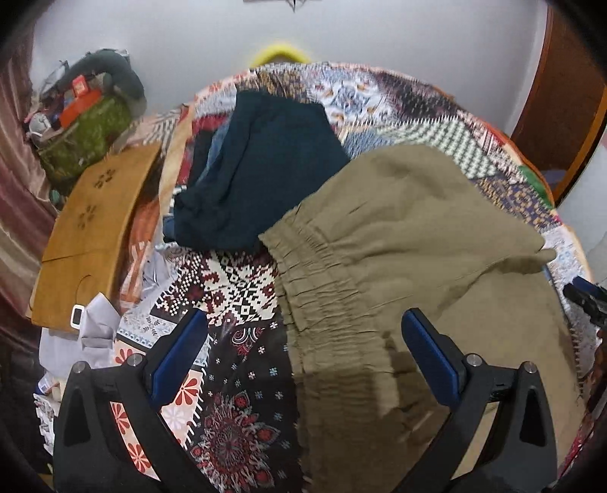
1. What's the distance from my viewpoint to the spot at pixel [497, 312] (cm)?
13.8 cm.
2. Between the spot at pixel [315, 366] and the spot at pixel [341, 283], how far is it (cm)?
6.3 cm.
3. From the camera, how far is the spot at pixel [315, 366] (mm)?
125 mm.
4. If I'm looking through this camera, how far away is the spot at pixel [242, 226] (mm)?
278 mm.
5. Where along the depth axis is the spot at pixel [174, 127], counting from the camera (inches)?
23.6 in.
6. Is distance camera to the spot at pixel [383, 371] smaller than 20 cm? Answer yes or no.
Yes.
